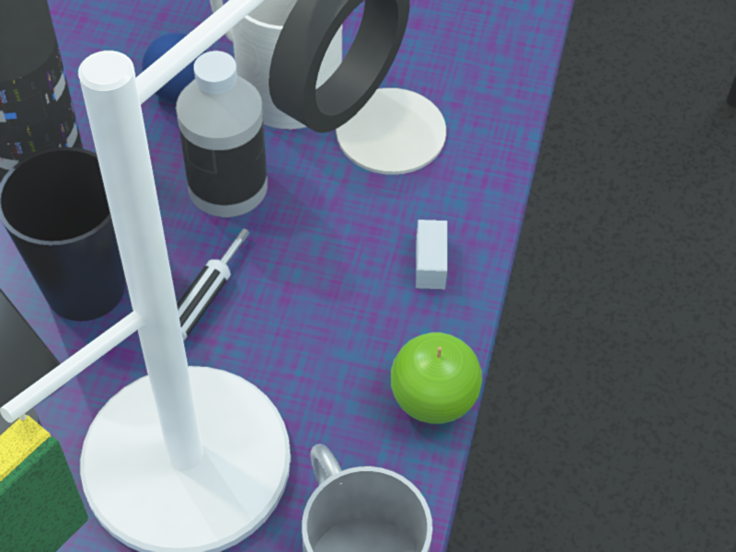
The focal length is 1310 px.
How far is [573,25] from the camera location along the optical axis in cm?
237.6

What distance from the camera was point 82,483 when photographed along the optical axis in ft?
2.967

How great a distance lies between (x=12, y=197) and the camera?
0.920m

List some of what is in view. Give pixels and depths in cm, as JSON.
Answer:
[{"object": "mug", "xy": [363, 510], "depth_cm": 87.9}, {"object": "cup", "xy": [61, 212], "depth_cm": 96.8}]

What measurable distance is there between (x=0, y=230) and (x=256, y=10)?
0.273 metres

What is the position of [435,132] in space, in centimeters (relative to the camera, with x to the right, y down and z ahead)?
(5.6, -11.9, 108.7)

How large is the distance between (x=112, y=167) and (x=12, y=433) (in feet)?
0.530

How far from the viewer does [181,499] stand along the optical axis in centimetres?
88.4

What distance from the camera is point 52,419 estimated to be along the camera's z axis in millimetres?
932

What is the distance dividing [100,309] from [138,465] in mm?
135

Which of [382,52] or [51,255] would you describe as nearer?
[382,52]

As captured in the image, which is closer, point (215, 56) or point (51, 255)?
point (51, 255)

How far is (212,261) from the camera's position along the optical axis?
989 mm

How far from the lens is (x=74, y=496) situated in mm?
741

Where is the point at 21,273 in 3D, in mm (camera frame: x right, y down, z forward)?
(-264, -2, 1003)

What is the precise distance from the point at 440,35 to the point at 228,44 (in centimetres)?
18.5

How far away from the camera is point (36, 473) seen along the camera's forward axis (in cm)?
69.0

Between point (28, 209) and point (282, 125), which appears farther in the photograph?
point (282, 125)
